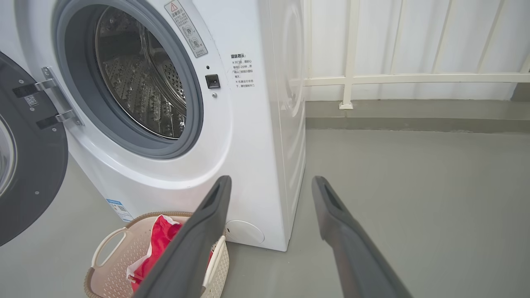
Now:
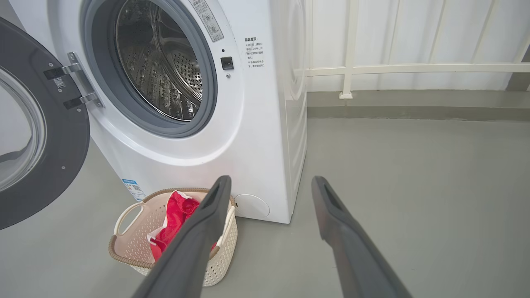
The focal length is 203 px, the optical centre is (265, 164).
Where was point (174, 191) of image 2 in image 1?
[160, 215]
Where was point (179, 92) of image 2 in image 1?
[170, 104]
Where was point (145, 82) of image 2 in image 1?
[133, 95]
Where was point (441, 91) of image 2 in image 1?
[444, 101]
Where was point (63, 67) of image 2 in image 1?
[36, 84]
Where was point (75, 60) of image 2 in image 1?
[50, 76]
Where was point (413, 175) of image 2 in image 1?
[420, 194]
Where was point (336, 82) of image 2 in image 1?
[336, 92]
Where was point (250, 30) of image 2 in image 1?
[237, 46]
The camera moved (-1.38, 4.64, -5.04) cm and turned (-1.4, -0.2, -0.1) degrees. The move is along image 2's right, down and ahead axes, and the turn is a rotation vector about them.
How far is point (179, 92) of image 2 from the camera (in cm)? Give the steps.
Match in image 1: (170, 104)
Lens distortion: small
Corrected for the turn = (170, 104) rotated by (1.4, 0.2, 0.1) degrees = (170, 99)
Disparity in x = 170 − 179 = -9 px, too small to triangulate
Estimated depth ≈ 80.6 cm
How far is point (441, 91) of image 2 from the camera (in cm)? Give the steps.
Match in image 1: (444, 101)
Lens distortion: too large to triangulate
Estimated depth ≈ 114.0 cm
